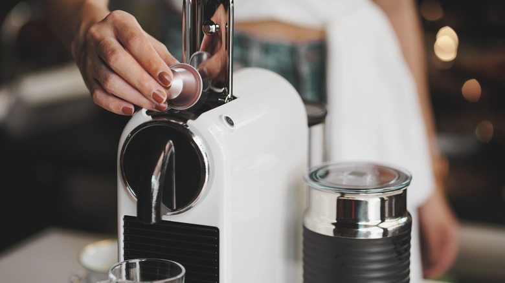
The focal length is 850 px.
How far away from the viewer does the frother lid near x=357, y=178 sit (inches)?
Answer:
Approximately 29.8 in.
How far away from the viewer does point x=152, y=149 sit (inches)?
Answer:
Approximately 26.5 in.
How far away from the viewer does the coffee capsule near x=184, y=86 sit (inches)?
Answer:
Approximately 26.6 in.
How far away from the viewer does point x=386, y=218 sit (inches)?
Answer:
Approximately 28.0 in.
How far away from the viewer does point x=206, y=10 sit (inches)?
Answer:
Approximately 28.2 in.
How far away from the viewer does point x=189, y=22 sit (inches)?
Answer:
Approximately 28.6 in.
